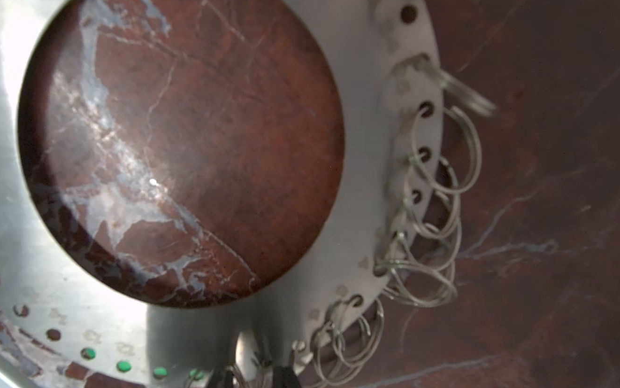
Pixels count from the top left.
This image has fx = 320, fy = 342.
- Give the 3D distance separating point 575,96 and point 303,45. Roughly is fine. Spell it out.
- Eight centimetres.
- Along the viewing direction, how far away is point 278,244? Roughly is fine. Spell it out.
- Ten centimetres.
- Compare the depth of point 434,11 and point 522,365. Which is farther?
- Point 522,365.
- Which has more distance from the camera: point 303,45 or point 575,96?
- Point 575,96.
